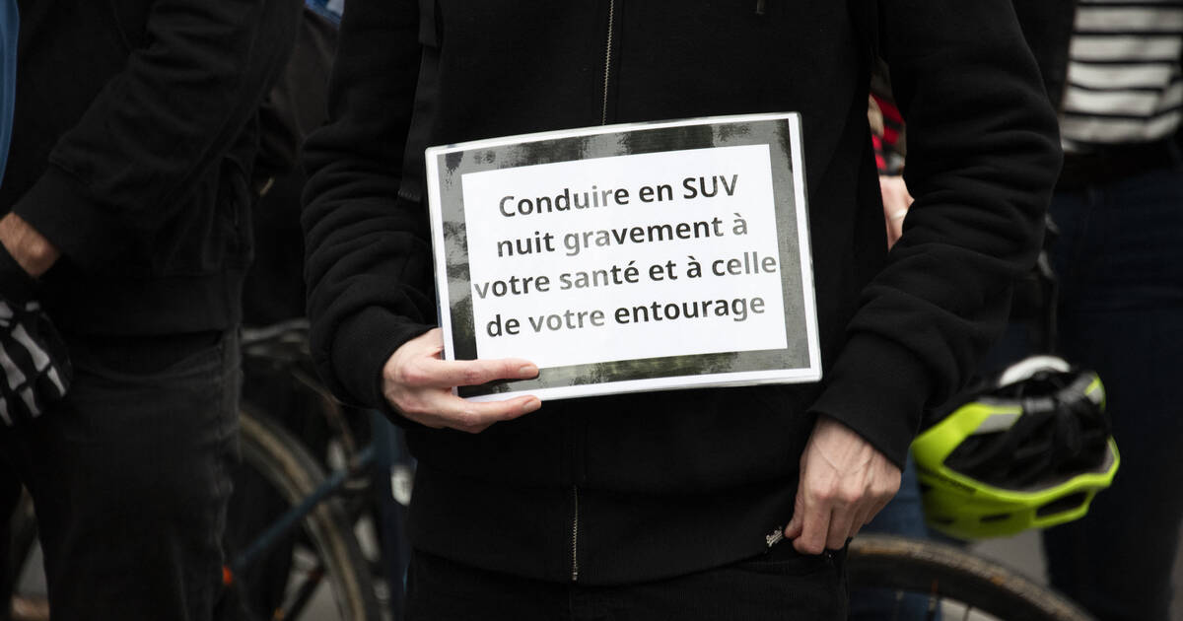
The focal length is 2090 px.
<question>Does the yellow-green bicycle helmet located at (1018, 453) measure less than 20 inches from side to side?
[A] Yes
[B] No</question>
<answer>A</answer>
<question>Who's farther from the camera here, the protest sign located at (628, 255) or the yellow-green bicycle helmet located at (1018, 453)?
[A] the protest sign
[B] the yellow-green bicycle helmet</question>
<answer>B</answer>
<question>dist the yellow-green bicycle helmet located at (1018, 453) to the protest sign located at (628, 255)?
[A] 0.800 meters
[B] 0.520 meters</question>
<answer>A</answer>
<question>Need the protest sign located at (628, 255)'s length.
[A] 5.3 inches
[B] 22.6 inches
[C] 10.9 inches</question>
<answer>C</answer>
